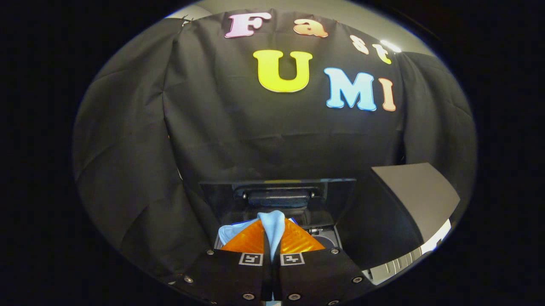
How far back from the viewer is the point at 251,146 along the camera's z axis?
2.509 feet

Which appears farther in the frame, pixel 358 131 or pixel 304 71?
pixel 358 131

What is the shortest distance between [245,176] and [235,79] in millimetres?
629

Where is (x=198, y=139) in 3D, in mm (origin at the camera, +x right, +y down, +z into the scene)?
(-395, -114, 627)

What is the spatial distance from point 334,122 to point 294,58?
50.1 cm

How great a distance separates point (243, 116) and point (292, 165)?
43.8cm

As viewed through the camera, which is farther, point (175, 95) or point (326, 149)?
point (326, 149)

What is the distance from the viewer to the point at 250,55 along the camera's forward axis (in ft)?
1.738

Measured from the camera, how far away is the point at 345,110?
73.7 cm

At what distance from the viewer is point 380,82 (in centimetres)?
63.4

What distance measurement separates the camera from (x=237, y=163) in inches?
30.70

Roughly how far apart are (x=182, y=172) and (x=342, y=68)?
1192mm

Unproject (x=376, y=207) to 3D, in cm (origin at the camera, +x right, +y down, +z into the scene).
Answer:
(28.0, 15.5, 29.1)

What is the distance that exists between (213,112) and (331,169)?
0.819m

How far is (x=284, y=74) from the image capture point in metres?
0.627

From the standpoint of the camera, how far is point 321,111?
741 mm

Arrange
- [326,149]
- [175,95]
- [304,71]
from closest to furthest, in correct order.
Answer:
[175,95] → [304,71] → [326,149]

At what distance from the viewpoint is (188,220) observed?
599 millimetres

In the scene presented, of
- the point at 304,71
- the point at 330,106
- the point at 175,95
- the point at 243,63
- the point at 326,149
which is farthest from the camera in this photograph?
the point at 326,149

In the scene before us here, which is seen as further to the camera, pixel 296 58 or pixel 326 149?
pixel 326 149

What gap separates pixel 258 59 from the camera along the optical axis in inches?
21.77

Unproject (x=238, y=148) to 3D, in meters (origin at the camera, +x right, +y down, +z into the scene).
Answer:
(-0.209, -0.065, 0.748)

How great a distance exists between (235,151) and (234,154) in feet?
0.060
